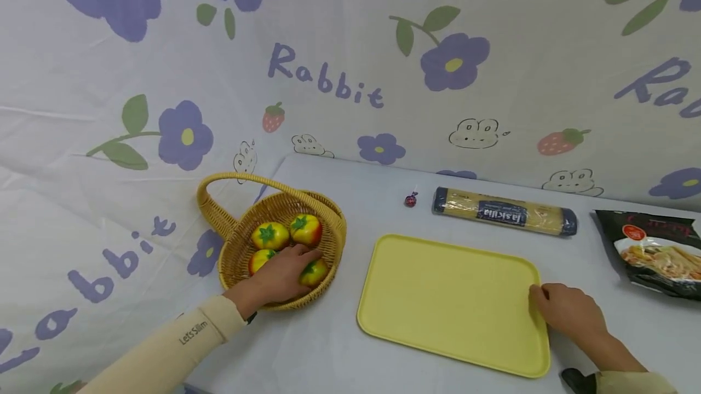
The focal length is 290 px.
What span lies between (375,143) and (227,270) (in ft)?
1.49

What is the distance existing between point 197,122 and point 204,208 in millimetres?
157

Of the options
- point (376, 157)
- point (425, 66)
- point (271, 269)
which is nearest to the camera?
point (271, 269)

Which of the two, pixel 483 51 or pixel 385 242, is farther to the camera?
pixel 385 242

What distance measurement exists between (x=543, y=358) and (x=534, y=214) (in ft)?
0.96

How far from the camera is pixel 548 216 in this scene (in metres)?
0.59

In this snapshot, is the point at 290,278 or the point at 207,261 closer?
the point at 290,278

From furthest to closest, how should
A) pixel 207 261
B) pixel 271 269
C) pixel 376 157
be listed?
pixel 376 157 > pixel 207 261 > pixel 271 269

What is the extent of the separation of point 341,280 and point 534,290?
1.144ft

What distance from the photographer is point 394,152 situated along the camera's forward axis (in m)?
0.70

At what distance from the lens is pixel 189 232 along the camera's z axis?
0.50 m

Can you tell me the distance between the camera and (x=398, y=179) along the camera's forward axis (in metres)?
0.71

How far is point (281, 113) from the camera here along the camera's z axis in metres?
0.69

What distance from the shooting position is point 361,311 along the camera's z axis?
514 mm

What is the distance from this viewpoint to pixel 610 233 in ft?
1.84

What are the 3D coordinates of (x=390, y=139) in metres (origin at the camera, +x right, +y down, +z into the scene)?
(0.109, -0.151, 0.685)

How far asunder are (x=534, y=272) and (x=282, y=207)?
1.758ft

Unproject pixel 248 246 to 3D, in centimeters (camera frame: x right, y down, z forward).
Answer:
(-21.0, 12.2, 62.1)

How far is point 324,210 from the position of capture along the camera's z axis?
401 mm

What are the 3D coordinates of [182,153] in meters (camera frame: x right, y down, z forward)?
(-0.241, -0.069, 0.423)

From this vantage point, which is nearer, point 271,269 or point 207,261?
point 271,269

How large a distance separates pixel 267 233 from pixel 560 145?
2.020 feet

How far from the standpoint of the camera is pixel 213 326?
1.166 ft
